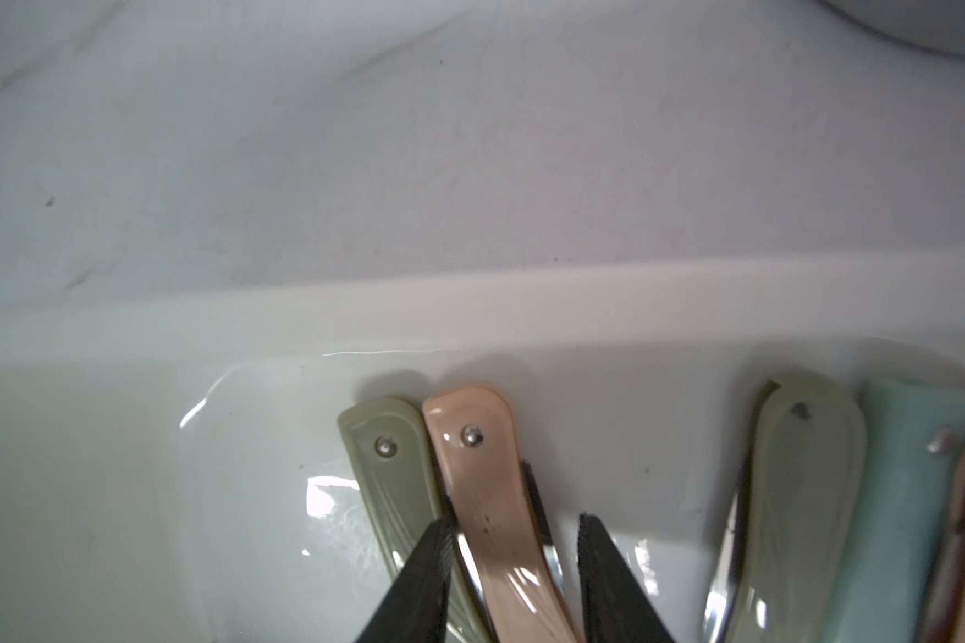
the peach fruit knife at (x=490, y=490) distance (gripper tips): 0.014 m
